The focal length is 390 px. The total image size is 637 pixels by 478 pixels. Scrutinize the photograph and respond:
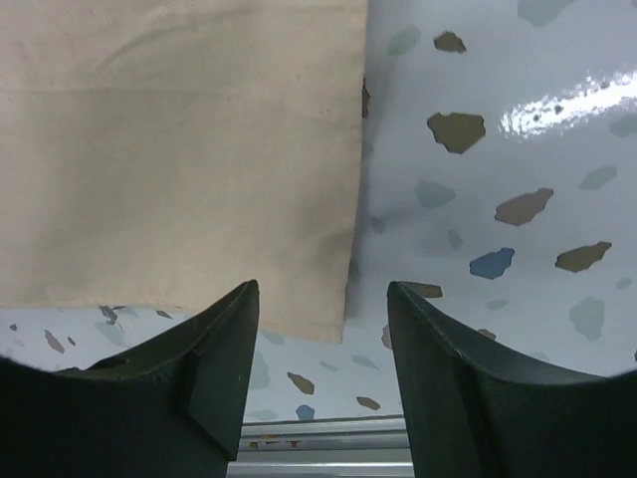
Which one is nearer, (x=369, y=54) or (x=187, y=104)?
(x=369, y=54)

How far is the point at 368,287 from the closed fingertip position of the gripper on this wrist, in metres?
0.037

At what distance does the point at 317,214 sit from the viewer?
0.169 metres

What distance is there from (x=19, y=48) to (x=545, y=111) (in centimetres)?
20.8

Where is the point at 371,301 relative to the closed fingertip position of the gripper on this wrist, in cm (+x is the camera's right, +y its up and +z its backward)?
(2.3, -0.8, -3.4)

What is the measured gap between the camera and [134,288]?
0.723 feet

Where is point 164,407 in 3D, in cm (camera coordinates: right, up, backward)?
(-2.6, -2.6, -6.3)

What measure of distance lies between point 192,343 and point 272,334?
127 millimetres

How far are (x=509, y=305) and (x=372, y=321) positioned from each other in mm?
61

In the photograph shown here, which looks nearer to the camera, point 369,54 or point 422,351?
point 422,351

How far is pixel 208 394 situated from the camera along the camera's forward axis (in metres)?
0.086

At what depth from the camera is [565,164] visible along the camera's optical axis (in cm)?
13.4

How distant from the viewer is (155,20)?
14.3cm

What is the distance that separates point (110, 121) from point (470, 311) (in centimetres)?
17.9

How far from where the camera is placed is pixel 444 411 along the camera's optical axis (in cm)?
8.0

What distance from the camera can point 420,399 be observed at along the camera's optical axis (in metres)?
0.100

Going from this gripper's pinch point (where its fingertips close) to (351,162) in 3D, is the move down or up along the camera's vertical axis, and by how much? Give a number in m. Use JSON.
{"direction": "up", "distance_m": 0.050}

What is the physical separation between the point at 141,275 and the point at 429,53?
179mm

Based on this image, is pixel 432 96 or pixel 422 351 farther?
pixel 432 96

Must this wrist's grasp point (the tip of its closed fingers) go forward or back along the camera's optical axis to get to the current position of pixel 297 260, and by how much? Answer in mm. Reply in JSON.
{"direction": "forward", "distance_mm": 34}

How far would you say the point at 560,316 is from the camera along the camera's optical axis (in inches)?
6.40

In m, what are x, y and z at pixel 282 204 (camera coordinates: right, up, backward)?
(-0.019, 0.018, -0.170)

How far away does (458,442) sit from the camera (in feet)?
0.238

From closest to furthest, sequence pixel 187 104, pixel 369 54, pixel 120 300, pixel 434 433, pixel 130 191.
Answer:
pixel 434 433, pixel 369 54, pixel 187 104, pixel 130 191, pixel 120 300

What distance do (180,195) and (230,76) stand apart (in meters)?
0.061

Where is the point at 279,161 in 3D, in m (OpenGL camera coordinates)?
(-0.019, 0.034, -0.161)

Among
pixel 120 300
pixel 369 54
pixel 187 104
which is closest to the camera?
pixel 369 54
